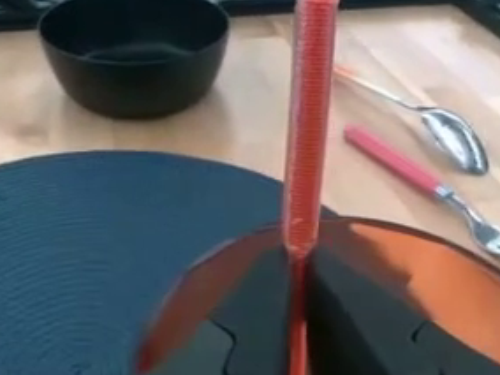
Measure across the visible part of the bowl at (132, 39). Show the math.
True size ≈ 14.3 cm
Opposite edges: (46, 53), (222, 53)
Size in the image = 222 - 46 = 176 px
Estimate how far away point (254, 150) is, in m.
0.47
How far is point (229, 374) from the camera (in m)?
0.06
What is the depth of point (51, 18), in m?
0.52
